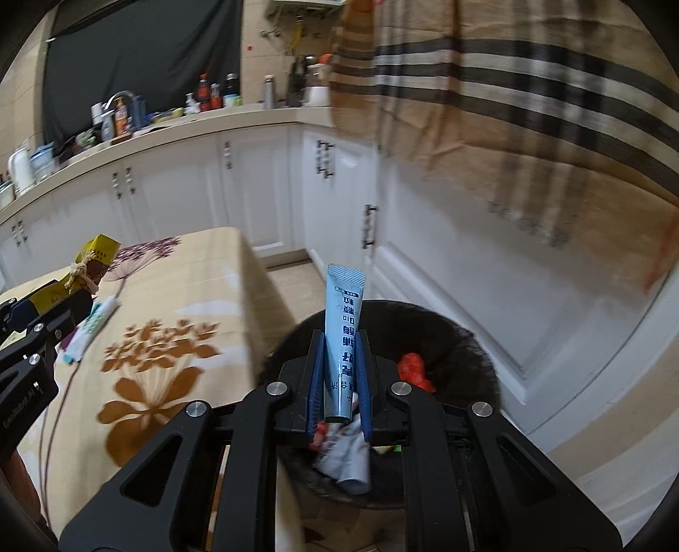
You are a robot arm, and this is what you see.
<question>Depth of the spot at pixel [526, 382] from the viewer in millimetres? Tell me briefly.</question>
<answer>About 299 millimetres.</answer>
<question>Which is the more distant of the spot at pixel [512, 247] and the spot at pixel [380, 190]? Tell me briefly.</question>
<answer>The spot at pixel [380, 190] is the farther one.</answer>
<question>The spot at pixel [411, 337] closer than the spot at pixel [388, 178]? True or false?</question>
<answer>True</answer>
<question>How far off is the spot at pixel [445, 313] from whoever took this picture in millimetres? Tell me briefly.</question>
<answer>456 millimetres, roughly.</answer>
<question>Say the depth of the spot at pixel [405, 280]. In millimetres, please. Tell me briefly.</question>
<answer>Maybe 559 millimetres.</answer>
